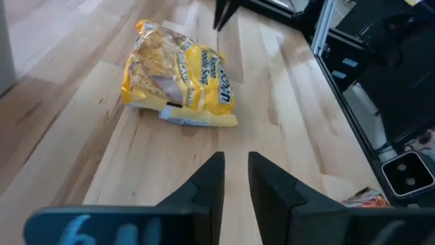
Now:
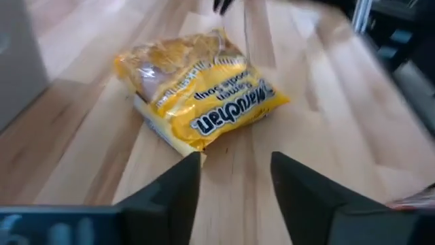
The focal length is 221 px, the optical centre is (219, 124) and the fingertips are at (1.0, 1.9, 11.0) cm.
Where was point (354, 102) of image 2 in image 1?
[308, 118]
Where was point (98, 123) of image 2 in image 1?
[70, 124]
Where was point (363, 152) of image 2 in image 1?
[312, 163]
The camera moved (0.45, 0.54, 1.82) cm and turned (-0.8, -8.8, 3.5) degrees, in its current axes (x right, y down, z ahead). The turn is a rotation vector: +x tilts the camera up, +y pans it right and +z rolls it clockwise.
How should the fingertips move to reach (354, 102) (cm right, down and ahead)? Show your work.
In image 1: (308, 118)
Lens distortion: small
Corrected for the turn = (308, 118) rotated by (0.8, 8.8, -3.5) degrees = (350, 107)
Parallax in y = 107 - 102 = 5 px, too small to triangulate
Depth by eye: about 27.1 cm
Right of the camera: about 16.8 cm
Down from the camera: about -2.7 cm
From the fingertips = (right, down, depth) - fingertips = (16.8, -2.7, 27.1) - (1.0, 1.9, 11.0) = (15.8, -4.6, 16.1) cm
Between the fingers? no
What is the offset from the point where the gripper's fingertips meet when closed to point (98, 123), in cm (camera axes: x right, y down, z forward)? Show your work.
In image 1: (70, 124)
Lens distortion: small
Corrected for the turn = (70, 124) rotated by (0.8, 8.8, -3.5) degrees = (115, 128)
Parallax in x = 115 - 98 = 17 px
Pixels from centre = 115 - 219 = -104 px
Depth = (focal length * move right - pixels from centre * move ahead) / parallax = (221 * 0.45 - (-104) * 1.82) / 17 = (99.45 - (-189.28)) / 17 = 288.73 / 17 = 17.0 cm
Right of the camera = (x - centre x) * depth / focal length = (98 - 219) * 17.0 / 221 = -9.3 cm
Down from the camera = (y - centre y) * depth / focal length = (123 - 124) * 17.0 / 221 = -0.1 cm
From the fingertips = (right, down, depth) - fingertips = (-9.3, -0.1, 17.0) - (1.0, 1.9, 11.0) = (-10.3, -2.0, 6.0) cm
Between the fingers? no
